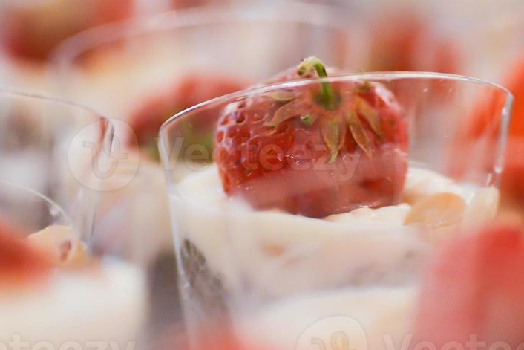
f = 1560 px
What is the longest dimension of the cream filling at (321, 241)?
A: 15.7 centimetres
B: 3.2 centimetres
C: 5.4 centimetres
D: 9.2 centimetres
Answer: C
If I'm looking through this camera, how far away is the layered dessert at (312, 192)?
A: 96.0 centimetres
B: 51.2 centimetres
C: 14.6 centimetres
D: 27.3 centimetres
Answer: D
